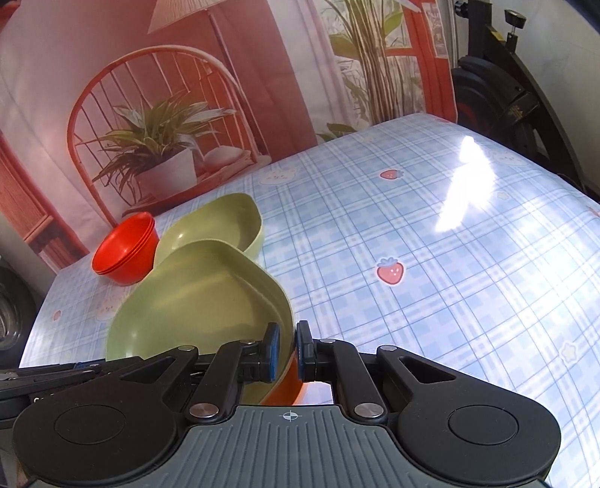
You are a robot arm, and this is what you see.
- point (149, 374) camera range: 75 mm
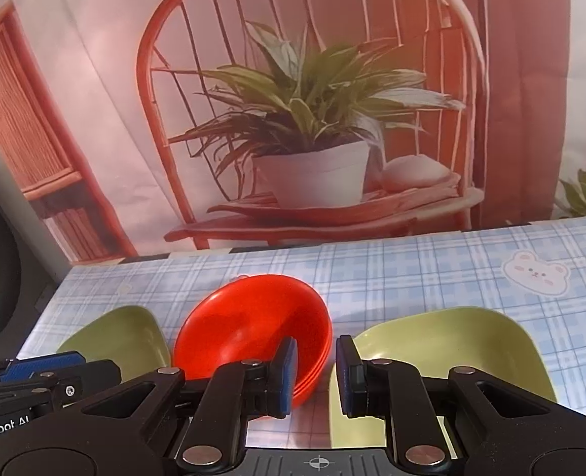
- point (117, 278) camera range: 478 mm
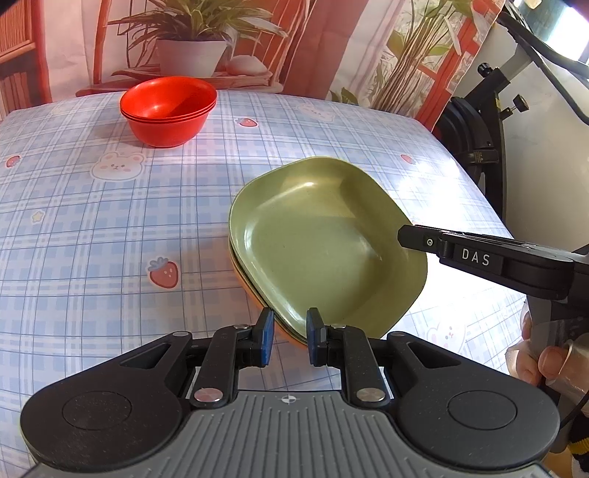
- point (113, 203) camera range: 236 mm
